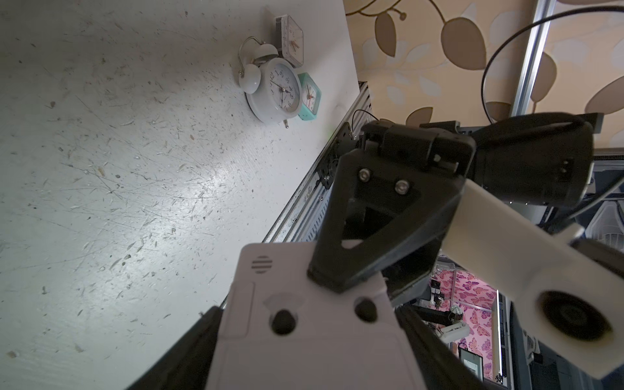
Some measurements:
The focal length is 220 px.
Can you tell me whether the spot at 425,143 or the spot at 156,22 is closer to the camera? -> The spot at 425,143
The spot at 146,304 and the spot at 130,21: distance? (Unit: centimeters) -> 26.9 centimetres
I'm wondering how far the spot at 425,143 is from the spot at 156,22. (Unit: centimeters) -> 28.4 centimetres
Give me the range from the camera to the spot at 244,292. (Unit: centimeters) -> 7.6 centimetres
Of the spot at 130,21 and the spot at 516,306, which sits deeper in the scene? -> The spot at 130,21
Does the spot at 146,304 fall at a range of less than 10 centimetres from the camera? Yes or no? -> No
